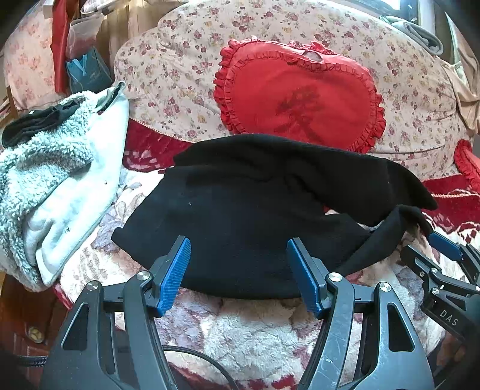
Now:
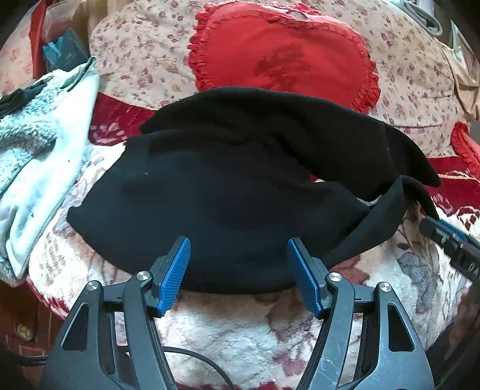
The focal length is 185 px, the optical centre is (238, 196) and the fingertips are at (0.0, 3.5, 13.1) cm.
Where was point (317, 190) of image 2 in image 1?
[328, 222]
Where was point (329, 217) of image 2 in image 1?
[339, 242]
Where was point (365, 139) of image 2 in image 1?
[369, 177]
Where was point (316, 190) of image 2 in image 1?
[327, 221]
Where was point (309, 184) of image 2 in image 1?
[321, 217]
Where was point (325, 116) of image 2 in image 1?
[337, 162]
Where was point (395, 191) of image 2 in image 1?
[393, 218]
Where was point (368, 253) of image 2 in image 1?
[369, 269]
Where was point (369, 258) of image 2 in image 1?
[371, 273]
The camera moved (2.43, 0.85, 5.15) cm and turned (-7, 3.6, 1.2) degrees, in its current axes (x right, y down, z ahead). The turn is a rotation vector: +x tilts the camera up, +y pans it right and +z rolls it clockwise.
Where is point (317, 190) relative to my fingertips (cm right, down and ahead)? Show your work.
Match in image 1: (328, 222)
Lens distortion: small
Corrected for the turn = (328, 222) rotated by (7, -3.6, -1.2) degrees = (314, 197)
Parallax in y = 197 − 190 = 7 px, too small to triangulate
Depth ≈ 17.1 cm
Right of the camera ≈ 7.8 cm
Down from the camera ≈ -0.6 cm
From the fingertips = (right, down, depth) − fingertips = (7.8, -0.6, 17.1) − (0.0, 3.5, 13.1) = (7.8, -4.1, 4.0) cm
Is that point where the fingertips would close? no
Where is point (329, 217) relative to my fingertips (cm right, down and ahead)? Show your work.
Match in image 1: (339, 242)
Lens distortion: too large to triangulate
Depth ≈ 15.7 cm
Right of the camera ≈ 8.6 cm
Down from the camera ≈ 2.0 cm
From the fingertips = (right, down, depth) − fingertips = (8.6, 2.0, 15.7) − (0.0, 3.5, 13.1) = (8.6, -1.5, 2.6) cm
Is that point where the fingertips would close? no
